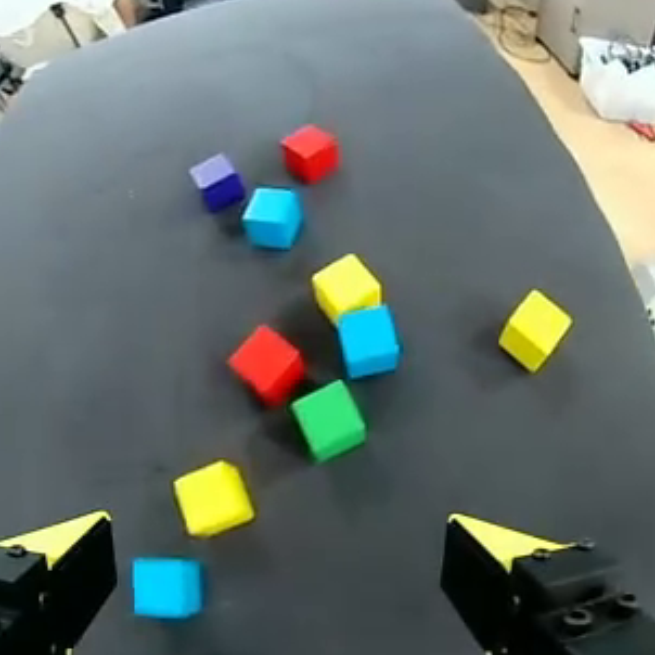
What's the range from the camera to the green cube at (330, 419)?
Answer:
0.241 metres.
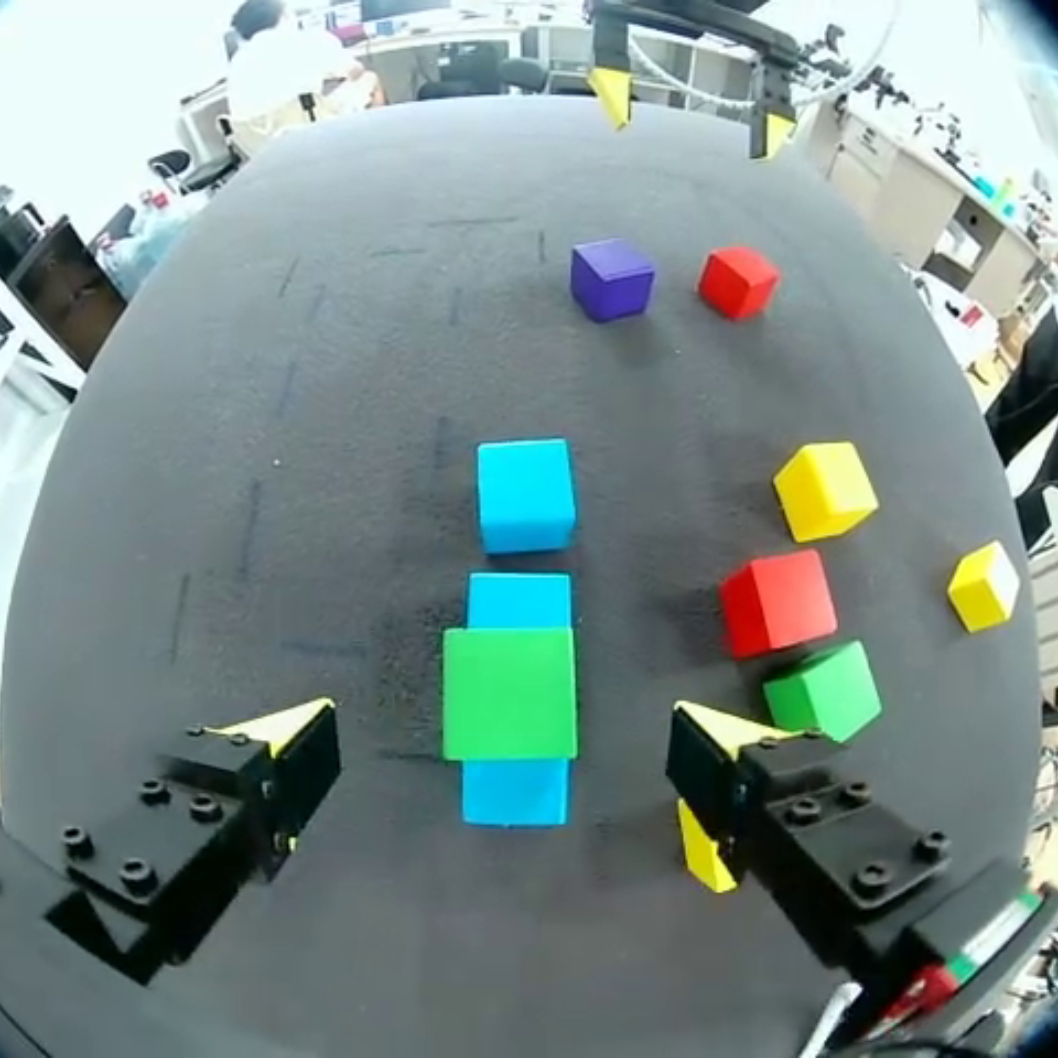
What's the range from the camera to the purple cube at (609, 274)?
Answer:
0.189 metres.
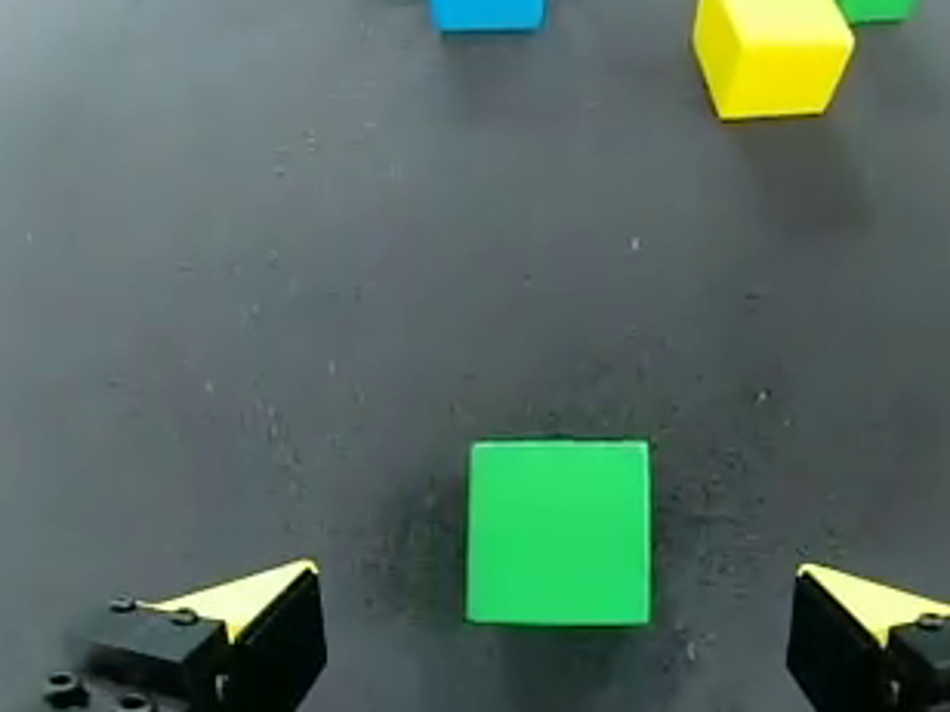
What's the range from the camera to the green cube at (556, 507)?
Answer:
0.108 metres.
